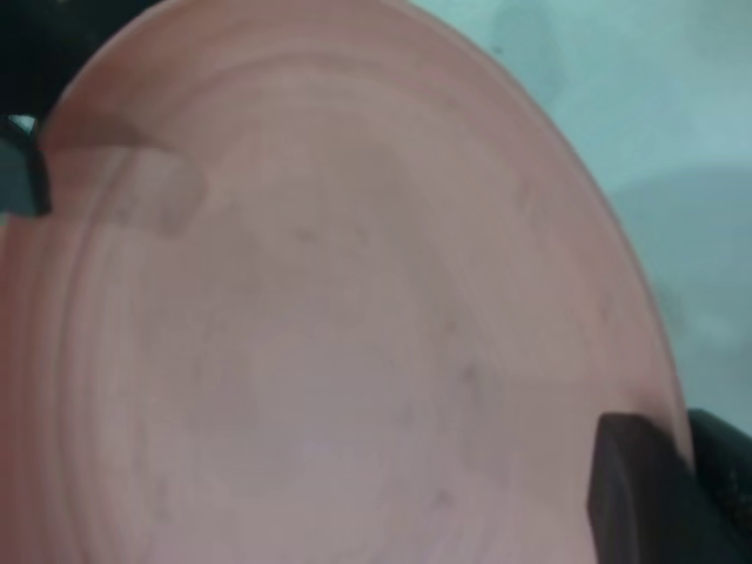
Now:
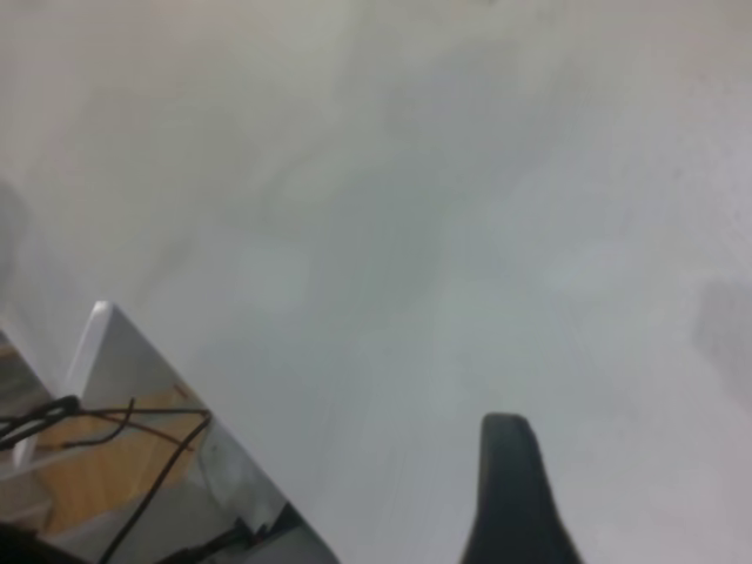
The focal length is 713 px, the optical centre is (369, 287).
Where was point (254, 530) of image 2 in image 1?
out of view
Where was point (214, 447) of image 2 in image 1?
out of view
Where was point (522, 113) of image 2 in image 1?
out of view
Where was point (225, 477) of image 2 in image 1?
out of view
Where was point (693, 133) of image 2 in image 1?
out of view
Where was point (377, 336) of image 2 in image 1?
out of view
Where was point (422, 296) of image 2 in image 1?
out of view
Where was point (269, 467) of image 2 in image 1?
out of view
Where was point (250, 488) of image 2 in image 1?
out of view
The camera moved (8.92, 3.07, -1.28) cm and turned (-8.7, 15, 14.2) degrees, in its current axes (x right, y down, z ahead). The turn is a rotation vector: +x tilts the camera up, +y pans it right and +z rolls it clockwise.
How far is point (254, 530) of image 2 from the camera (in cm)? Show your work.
Match in image 1: out of view, so can't triangulate
Estimated depth ≈ 86.3 cm
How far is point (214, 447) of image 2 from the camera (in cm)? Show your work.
Match in image 1: out of view, so can't triangulate
Estimated depth ≈ 88.9 cm
